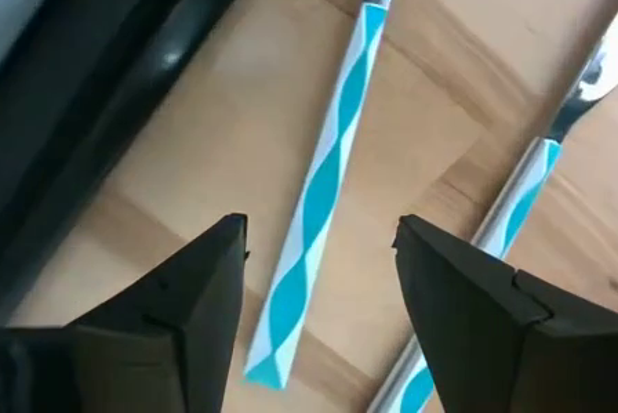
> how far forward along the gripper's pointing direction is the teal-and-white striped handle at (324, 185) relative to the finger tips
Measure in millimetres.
27
